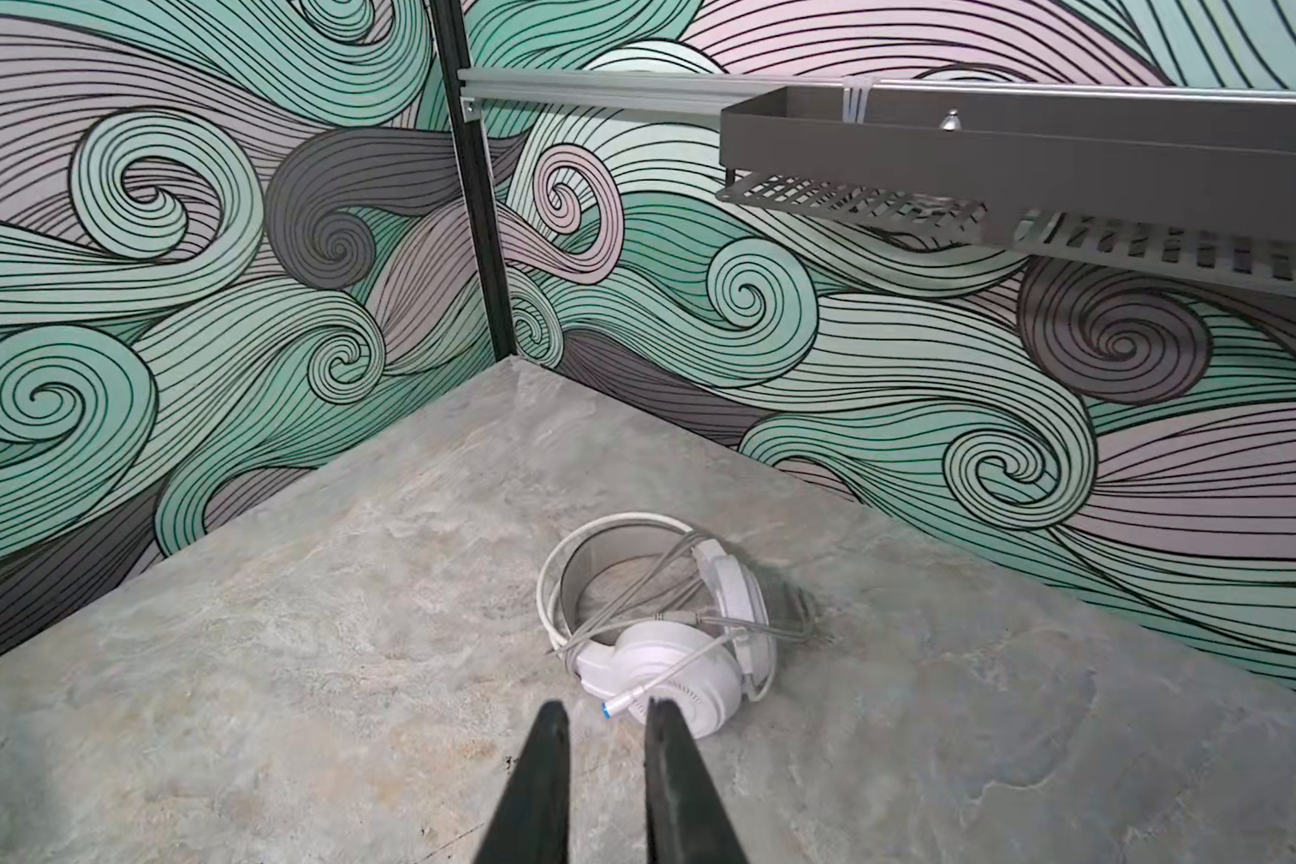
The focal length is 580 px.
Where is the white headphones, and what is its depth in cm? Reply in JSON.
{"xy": [663, 658], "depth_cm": 41.2}
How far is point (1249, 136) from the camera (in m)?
0.338
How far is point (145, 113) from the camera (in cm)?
57.2
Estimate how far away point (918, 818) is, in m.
0.404
